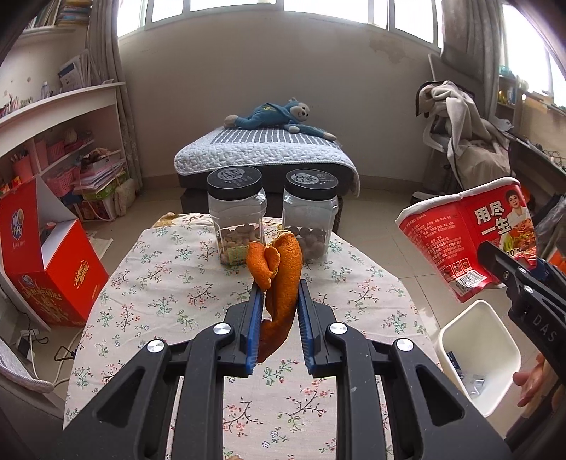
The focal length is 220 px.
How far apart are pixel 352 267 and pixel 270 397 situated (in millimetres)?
289

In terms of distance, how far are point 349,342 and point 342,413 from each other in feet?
0.094

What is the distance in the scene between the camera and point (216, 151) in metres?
0.618

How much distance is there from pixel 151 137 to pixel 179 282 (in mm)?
1120

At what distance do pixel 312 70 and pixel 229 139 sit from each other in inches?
26.26

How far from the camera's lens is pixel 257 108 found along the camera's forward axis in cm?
82.0

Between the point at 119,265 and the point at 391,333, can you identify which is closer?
the point at 391,333

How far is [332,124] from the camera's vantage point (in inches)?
42.79

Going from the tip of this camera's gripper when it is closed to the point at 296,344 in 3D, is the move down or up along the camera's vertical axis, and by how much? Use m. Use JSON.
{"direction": "down", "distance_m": 0.125}

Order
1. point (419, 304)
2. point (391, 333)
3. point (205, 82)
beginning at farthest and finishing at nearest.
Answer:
point (205, 82), point (419, 304), point (391, 333)

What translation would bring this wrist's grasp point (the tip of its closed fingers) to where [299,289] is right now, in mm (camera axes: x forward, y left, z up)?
(-25, -11, 8)

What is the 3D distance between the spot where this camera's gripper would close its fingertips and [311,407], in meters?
0.208

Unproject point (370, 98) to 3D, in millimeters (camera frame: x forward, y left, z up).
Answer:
(979, -521, 767)

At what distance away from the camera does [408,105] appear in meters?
0.983

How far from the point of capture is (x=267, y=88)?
0.956 metres

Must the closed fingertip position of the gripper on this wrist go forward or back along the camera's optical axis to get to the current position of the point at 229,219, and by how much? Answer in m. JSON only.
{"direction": "forward", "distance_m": 0.215}

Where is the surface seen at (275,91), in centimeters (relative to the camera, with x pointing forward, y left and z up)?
(96.5, 1.7, 74.8)

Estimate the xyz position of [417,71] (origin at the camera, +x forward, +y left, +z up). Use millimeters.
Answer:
(832, -836, 984)

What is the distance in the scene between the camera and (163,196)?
117.1 centimetres

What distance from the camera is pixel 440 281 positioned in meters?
0.704

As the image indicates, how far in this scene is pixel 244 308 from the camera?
93 mm

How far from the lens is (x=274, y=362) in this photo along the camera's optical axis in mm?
265

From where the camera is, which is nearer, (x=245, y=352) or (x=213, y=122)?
(x=245, y=352)

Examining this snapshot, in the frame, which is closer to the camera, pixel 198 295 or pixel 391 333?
pixel 391 333

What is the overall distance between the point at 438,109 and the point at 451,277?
1.174 metres

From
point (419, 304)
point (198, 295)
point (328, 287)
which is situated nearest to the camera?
point (198, 295)

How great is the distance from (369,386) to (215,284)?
35.3 centimetres
